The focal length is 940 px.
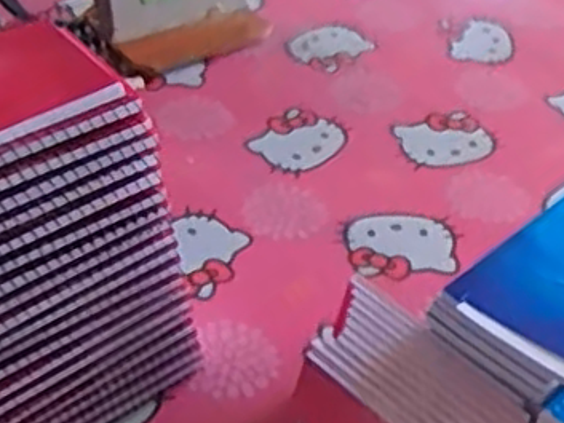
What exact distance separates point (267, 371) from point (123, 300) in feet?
0.40

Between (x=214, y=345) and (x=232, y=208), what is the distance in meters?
0.14

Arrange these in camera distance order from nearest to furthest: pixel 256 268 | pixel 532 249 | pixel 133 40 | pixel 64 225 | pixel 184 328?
pixel 64 225
pixel 532 249
pixel 184 328
pixel 256 268
pixel 133 40

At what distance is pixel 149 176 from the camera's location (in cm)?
49.1

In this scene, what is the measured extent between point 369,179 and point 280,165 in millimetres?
75

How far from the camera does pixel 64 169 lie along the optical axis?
45.7 centimetres

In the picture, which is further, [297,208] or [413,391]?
[297,208]

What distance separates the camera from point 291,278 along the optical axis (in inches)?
26.31

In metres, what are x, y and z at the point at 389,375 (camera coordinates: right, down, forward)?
(0.058, 0.090, 0.506)

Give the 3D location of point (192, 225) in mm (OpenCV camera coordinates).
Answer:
(-67, 11, 713)

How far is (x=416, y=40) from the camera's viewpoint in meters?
0.92

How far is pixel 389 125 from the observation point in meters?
0.81

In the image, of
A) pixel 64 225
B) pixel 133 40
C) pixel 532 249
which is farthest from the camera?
pixel 133 40

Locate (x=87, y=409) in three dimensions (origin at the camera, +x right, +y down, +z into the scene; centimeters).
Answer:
(-11.4, 11.7, 55.5)

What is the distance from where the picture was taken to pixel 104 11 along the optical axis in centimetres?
88.6

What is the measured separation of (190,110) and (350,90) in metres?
0.15

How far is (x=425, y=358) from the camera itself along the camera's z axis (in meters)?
0.51

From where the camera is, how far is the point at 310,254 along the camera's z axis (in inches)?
27.08

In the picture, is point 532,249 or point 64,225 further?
point 532,249

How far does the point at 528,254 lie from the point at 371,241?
19.3 cm

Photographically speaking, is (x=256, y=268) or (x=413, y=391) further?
(x=256, y=268)

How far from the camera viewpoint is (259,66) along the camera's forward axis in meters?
0.89

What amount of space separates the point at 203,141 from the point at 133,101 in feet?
1.06
